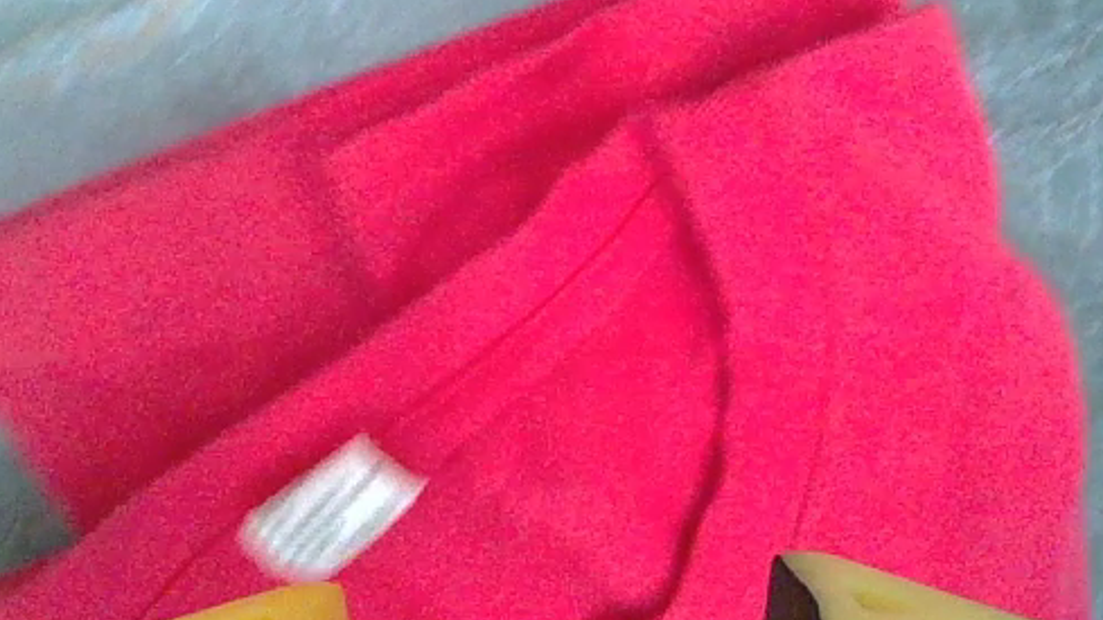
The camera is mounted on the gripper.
Q1. Which direction, right or left, gets the inside-out t-shirt near (736, 409) over to the white tag?
A1. left

Q2. The inside-out t-shirt near (736, 409) remains still. In the picture, must the white tag travel down or up to get to it?
A2. up

